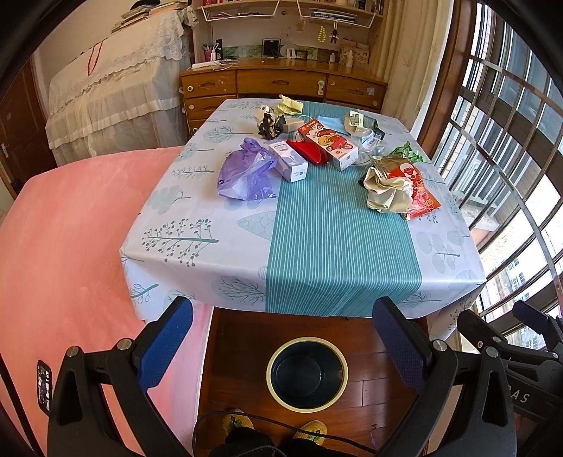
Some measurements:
1. how far the crumpled purple plastic bag near column 245, row 170 from the teal striped runner near column 338, row 231
16.2cm.
2. teleop here, will the small white carton near column 289, row 160 fit between the pads at 3.8cm open? Write 1 for yes and 0 for no.
0
3. I'm wondering how far the small white carton near column 289, row 160 is from the red-and-white printed box near column 327, row 143.
9.6cm.
